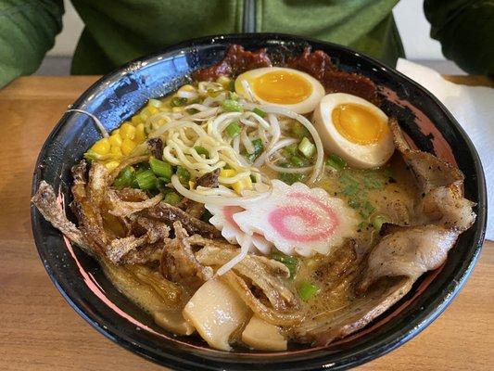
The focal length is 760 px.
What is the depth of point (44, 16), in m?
0.504
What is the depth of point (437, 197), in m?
0.364
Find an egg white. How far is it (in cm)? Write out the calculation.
Pixel: (295, 107)
Opposite edges: (236, 78), (323, 95)
Size in pixels = √((323 − 236)² + (95 − 78)²) = 89 px
Physical size ≈ 5.1 cm
Distance from the camera = focal length × physical size / size in pixels = 760 × 5.1 / 89 = 43.6 cm
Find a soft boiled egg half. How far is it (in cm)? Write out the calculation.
Pixel: (282, 88)
Opposite edges: (235, 80), (323, 95)
Size in pixels = √((323 − 235)² + (95 − 80)²) = 89 px
Physical size ≈ 5.2 cm
Distance from the camera = focal length × physical size / size in pixels = 760 × 5.2 / 89 = 44.4 cm
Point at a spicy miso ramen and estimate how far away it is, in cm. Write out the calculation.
Pixel: (262, 205)
Opposite edges: (32, 201), (470, 205)
Size in pixels = √((470 − 32)² + (205 − 201)²) = 438 px
Physical size ≈ 22.0 cm
Distance from the camera = focal length × physical size / size in pixels = 760 × 22.0 / 438 = 38.2 cm
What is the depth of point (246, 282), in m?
0.354
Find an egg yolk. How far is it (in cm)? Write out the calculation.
Pixel: (282, 87)
Opposite edges: (251, 84), (311, 89)
Size in pixels = √((311 − 251)² + (89 − 84)²) = 60 px
Physical size ≈ 3.5 cm
Distance from the camera = focal length × physical size / size in pixels = 760 × 3.5 / 60 = 44.3 cm
